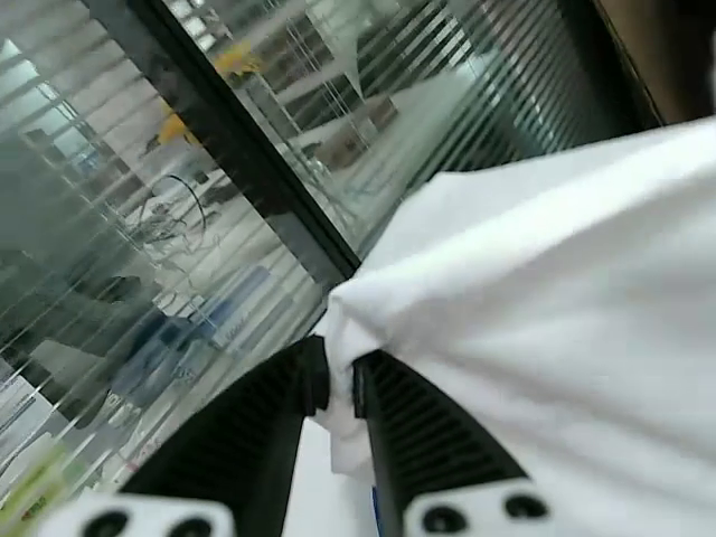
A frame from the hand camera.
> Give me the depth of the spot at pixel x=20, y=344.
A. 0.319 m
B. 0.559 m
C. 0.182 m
B.
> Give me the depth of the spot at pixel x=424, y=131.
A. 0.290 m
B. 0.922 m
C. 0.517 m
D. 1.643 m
B.
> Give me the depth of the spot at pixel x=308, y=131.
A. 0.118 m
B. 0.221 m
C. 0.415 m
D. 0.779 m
D.
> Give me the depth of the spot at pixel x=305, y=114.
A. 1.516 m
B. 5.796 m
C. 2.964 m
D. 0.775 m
D.
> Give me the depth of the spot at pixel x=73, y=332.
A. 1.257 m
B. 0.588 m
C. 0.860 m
B.
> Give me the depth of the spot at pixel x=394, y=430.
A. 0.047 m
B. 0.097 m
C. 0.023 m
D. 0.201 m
B.
